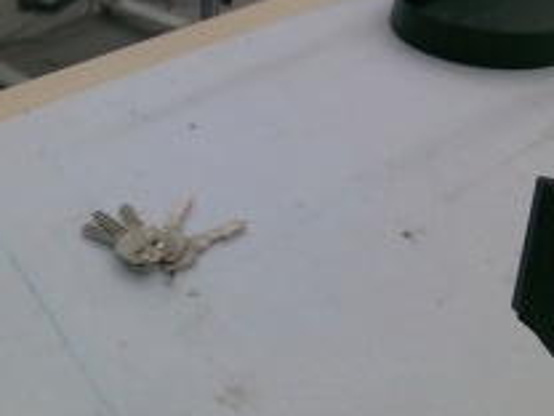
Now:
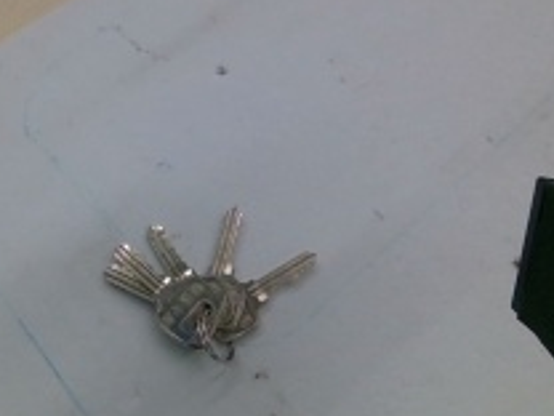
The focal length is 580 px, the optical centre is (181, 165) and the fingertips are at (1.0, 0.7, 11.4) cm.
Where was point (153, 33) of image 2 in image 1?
[146, 106]
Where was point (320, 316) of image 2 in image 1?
[246, 260]
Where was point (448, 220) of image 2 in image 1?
[353, 208]
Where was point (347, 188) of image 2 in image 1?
[277, 188]
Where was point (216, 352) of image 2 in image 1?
[159, 276]
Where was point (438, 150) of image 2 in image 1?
[349, 170]
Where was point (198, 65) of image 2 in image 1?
[176, 123]
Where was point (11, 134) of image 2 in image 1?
[31, 154]
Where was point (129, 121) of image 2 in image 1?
[119, 149]
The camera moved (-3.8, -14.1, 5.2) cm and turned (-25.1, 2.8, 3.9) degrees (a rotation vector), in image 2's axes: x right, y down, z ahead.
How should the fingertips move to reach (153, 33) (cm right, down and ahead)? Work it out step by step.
Same point in image 1: (146, 106)
Lens distortion: small
Without the rotation = (146, 106) rotated by (25.1, -2.8, -3.9) degrees = (95, -179)
Parallax in y = -179 - 33 = -212 px
Pixels from centre = -179 - 165 = -344 px
Depth = (focal length × move down - pixels from centre × move ahead) / parallax = (580 × (-14.1) - (-344) × 5.2) / (-212) = (-8178 - (-1788.8)) / (-212) = -6389.2 / (-212) = 30.1 cm
Right of the camera = (x - centre x) × depth / focal length = (153 - 181) × 30.1 / 580 = -1.5 cm
Down from the camera = (y - centre y) × depth / focal length = (33 - 165) × 30.1 / 580 = -6.9 cm
From the fingertips = (right, down, depth) - fingertips = (-1.5, -6.9, 30.1) - (1.0, 0.7, 11.4) = (-2.5, -7.6, 18.7) cm
Is that point where the fingertips would close? no
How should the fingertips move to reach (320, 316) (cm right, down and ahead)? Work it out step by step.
Same point in image 1: (246, 260)
Lens distortion: small
Without the rotation = (246, 260) rotated by (25.1, -2.8, -3.9) degrees = (216, -3)
Parallax in y = -3 - 316 = -319 px
Pixels from centre = -3 - 165 = -168 px
Depth = (focal length × move down - pixels from centre × move ahead) / parallax = (580 × (-14.1) - (-168) × 5.2) / (-319) = (-8178 - (-873.6)) / (-319) = -7304.4 / (-319) = 22.9 cm
Right of the camera = (x - centre x) × depth / focal length = (320 - 181) × 22.9 / 580 = 5.5 cm
Down from the camera = (y - centre y) × depth / focal length = (316 - 165) × 22.9 / 580 = 6.0 cm
From the fingertips = (right, down, depth) - fingertips = (5.5, 6.0, 22.9) - (1.0, 0.7, 11.4) = (4.5, 5.3, 11.5) cm
Is that point where the fingertips would close? no
